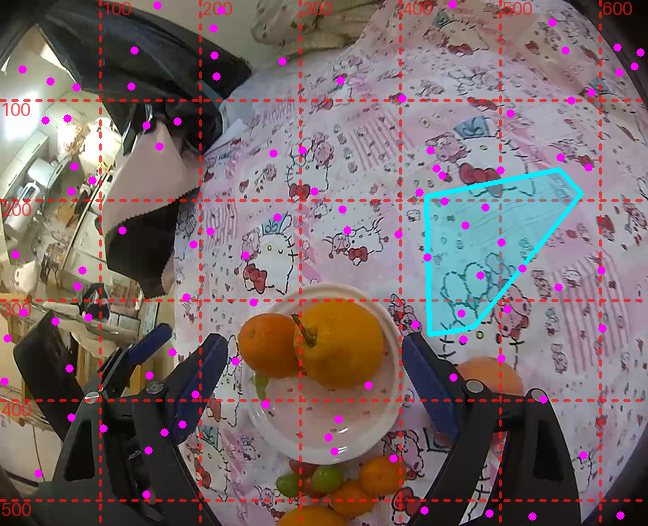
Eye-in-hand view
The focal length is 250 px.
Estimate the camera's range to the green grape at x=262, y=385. 11.2 inches
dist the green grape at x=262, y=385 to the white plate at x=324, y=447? 4.5 inches
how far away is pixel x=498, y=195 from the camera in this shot 8.1 inches
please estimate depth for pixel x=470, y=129 9.5 inches
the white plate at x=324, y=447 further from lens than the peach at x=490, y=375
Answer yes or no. Yes
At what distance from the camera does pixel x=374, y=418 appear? 8.1 inches
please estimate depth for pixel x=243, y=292 14.6 inches
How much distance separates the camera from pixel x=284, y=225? 14.7 inches
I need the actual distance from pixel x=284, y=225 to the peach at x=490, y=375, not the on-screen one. 12.9 inches
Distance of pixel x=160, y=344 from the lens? 8.2 inches
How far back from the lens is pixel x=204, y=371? 3.5 inches
